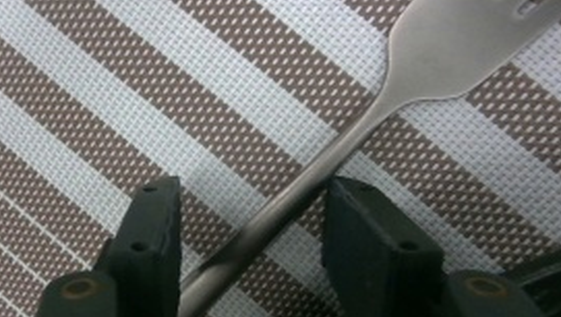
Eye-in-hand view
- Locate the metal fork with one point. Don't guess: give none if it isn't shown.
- (359, 129)
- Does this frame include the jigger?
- no
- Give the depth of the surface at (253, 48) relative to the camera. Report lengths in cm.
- 10.9 cm
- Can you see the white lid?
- no
